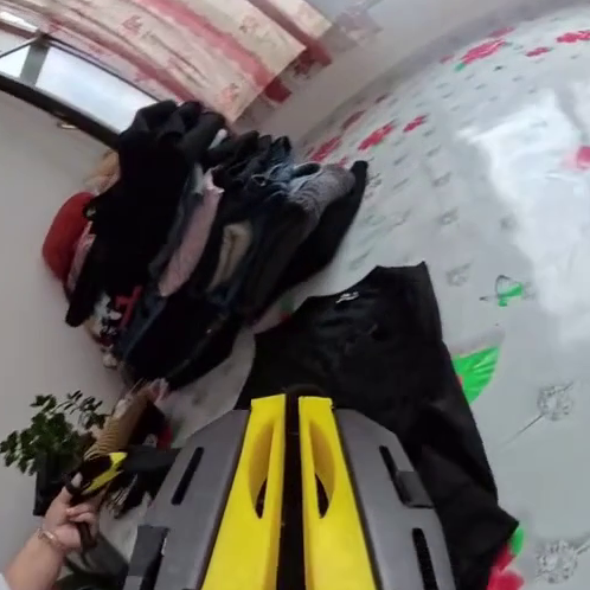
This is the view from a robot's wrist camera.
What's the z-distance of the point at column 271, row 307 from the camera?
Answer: The depth is 87.5 cm.
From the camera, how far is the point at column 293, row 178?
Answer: It's roughly 77.0 cm from the lens.
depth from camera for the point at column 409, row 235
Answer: Approximately 62.5 cm.
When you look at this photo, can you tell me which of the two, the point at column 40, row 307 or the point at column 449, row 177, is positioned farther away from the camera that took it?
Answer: My answer is the point at column 40, row 307.
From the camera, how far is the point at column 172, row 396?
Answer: Approximately 104.9 cm.
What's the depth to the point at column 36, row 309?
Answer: 146.8 cm.
